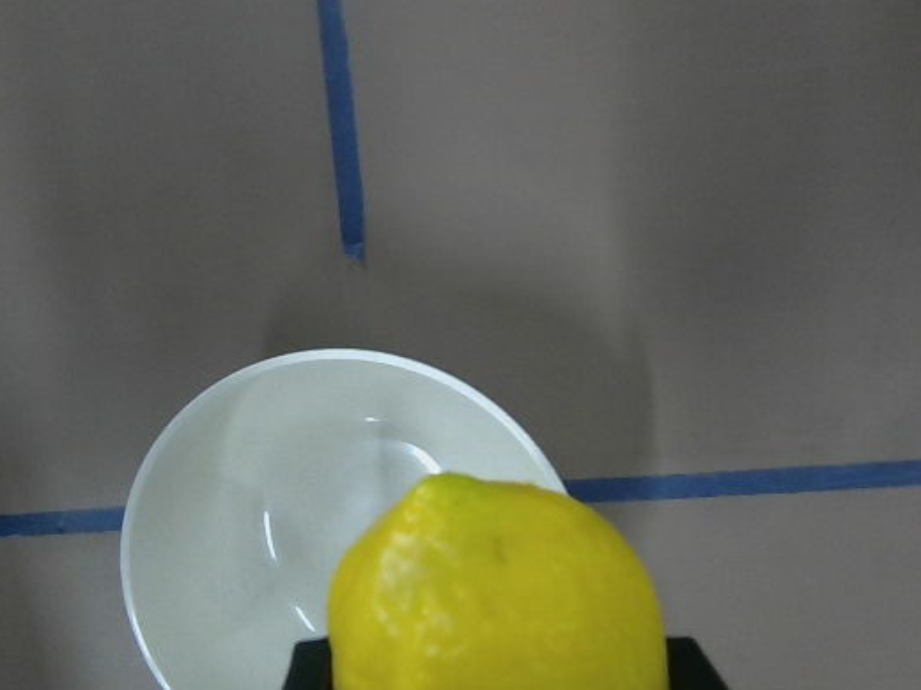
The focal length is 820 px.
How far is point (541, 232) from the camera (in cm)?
30.5
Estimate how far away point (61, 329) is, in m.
0.333
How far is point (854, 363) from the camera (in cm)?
30.2
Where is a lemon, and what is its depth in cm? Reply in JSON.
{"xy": [498, 641], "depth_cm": 12.5}
